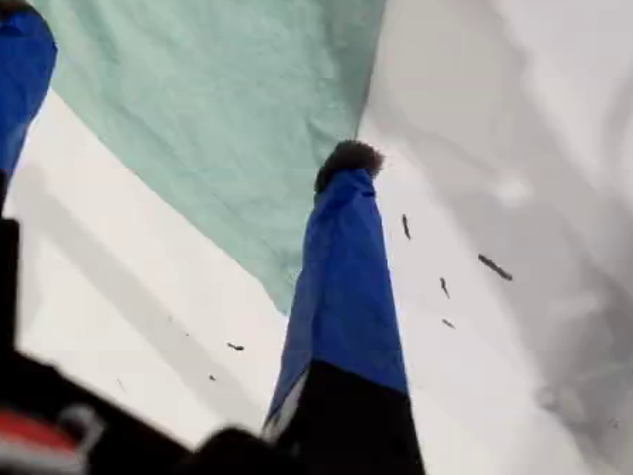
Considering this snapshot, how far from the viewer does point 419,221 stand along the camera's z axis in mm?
302

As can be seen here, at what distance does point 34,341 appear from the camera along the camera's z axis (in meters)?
0.465

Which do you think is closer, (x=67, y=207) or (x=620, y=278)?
(x=620, y=278)

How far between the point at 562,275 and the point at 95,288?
27.0 centimetres

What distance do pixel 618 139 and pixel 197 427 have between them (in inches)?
11.35

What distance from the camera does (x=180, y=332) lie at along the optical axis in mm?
398

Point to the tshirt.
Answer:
(212, 30)

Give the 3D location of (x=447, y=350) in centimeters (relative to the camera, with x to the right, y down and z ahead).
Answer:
(6.0, 5.2, 31.9)

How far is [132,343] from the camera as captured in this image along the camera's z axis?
0.421 metres

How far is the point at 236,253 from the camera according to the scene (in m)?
0.358

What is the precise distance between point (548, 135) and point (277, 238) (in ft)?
0.460

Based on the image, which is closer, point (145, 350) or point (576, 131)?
point (576, 131)

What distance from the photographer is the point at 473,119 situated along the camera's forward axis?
0.896 feet

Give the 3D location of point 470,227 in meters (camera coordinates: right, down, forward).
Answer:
(0.064, -0.004, 0.291)

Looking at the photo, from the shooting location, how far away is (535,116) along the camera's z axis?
26.0cm

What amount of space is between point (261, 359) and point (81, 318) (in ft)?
0.430

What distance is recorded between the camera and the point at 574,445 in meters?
0.304
